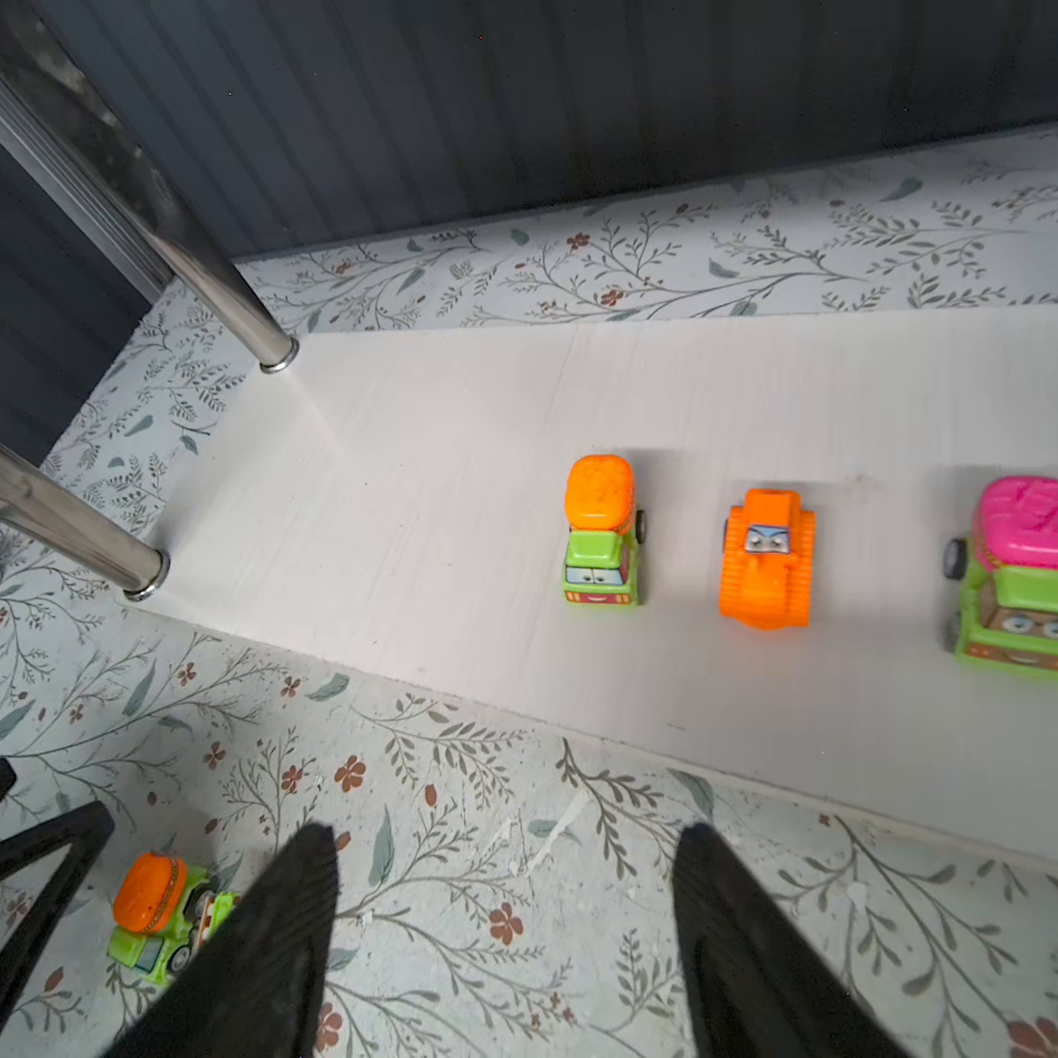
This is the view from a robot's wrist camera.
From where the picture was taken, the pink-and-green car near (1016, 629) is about 6.6 inches away.
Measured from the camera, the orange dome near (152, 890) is 10.8 inches away.
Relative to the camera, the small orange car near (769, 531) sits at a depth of 7.7 inches.
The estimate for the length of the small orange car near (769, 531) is 1.7 inches.
